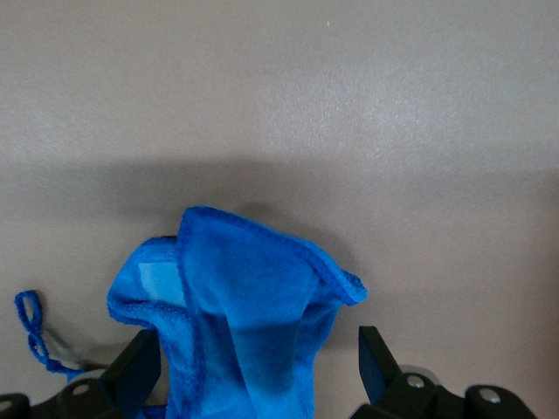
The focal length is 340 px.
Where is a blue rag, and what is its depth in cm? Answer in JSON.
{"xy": [241, 298], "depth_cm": 14.5}
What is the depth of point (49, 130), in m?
0.170
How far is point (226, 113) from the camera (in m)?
0.167
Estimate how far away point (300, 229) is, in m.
0.177
